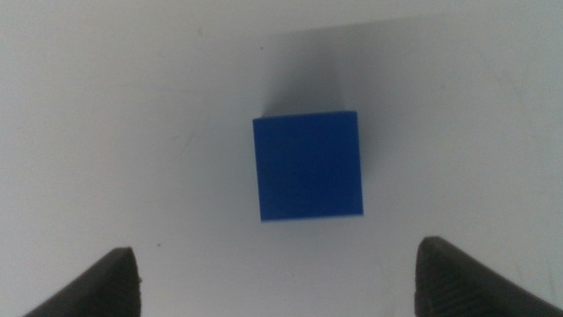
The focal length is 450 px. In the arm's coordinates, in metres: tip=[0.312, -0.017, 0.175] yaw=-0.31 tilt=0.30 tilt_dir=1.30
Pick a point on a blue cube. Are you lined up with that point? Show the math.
Blue cube: pixel (309, 167)
Spot straight below the gripper: (279, 222)
Offset right in the image ≈ 0.015 m
Offset up in the image ≈ 0.024 m
Image right, in the arm's axes = (cos(yaw), sin(yaw)) = (cos(-0.31), sin(-0.31)) = (0.952, -0.305)
Image up, in the arm's axes = (-sin(yaw), cos(yaw)) = (0.305, 0.952)
Move = offset right × image right + offset up × image up = 0.015 × (0.952, -0.305) + 0.024 × (0.305, 0.952) = (0.022, 0.018) m
New position = tip + move = (0.312, -0.017) + (0.022, 0.018) = (0.334, 0.001) m
Length of the move = √(0.022² + 0.018²) = 0.028 m
Lined up (within 0.02 m)? 0.028 ≥ 0.02, so no
